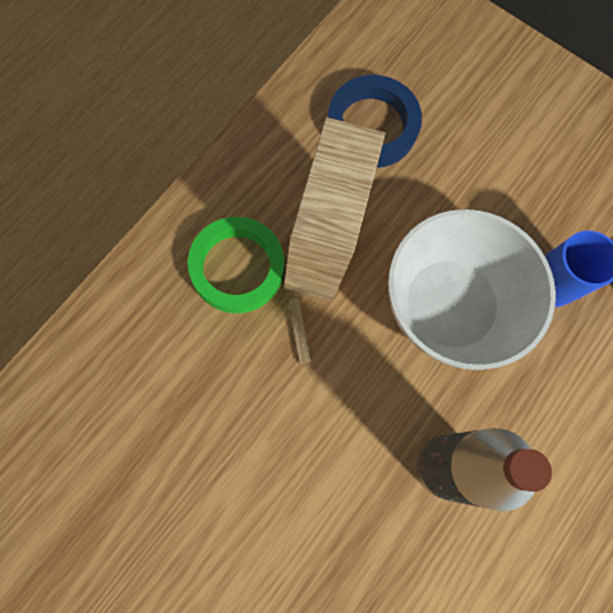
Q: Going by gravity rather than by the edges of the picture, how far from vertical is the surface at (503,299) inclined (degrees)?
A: 35
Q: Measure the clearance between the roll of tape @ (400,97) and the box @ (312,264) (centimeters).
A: 5.2
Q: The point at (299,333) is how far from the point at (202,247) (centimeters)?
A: 14.3
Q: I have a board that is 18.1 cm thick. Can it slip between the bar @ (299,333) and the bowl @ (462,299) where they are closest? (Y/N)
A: N
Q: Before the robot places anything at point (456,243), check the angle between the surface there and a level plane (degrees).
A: 60
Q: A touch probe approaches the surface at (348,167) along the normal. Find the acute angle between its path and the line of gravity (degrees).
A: 0
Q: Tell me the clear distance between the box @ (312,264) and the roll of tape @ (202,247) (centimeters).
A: 0.5
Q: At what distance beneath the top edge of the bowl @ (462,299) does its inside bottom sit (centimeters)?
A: 6.5
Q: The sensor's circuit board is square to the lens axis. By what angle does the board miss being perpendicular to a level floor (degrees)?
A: 75
